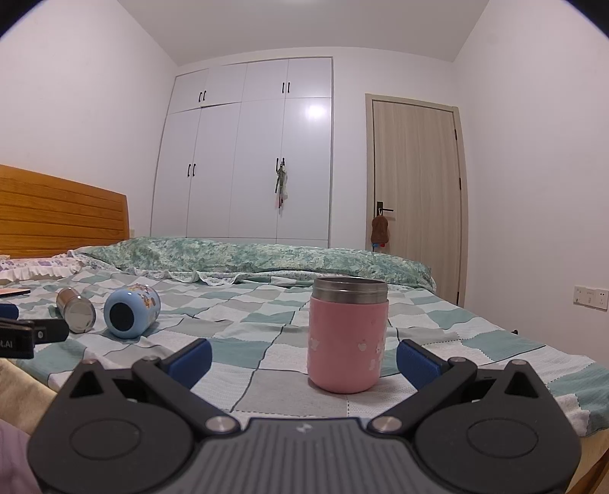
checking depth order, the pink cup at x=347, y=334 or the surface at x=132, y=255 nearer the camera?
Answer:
the pink cup at x=347, y=334
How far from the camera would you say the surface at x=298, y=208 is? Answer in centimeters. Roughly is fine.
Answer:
roughly 237 centimeters
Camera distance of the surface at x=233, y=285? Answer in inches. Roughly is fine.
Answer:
roughly 42 inches
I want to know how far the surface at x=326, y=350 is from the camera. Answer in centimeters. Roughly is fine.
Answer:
roughly 27 centimeters
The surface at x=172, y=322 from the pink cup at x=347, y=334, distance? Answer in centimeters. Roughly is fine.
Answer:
roughly 38 centimeters
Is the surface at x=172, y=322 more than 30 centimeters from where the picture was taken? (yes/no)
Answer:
yes
